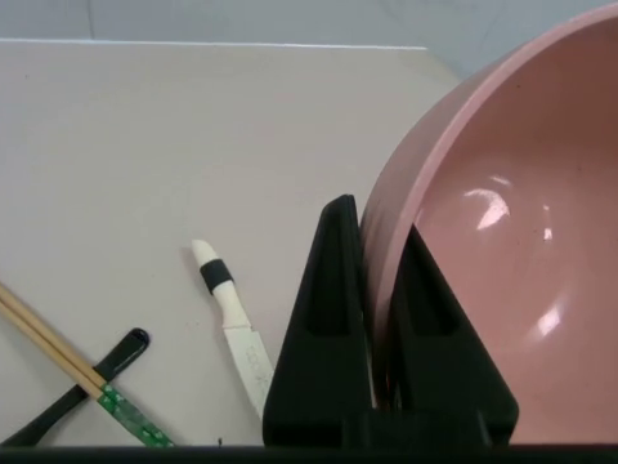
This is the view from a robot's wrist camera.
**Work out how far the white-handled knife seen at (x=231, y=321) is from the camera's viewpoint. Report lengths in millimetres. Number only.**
360

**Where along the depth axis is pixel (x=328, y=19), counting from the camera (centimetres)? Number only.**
74.3

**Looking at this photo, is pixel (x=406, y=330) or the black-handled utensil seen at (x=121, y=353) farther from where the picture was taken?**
black-handled utensil seen at (x=121, y=353)

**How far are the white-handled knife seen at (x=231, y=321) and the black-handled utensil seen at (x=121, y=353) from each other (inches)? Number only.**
3.4

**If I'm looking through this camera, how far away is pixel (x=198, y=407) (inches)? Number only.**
12.5

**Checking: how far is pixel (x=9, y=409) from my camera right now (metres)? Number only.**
0.292

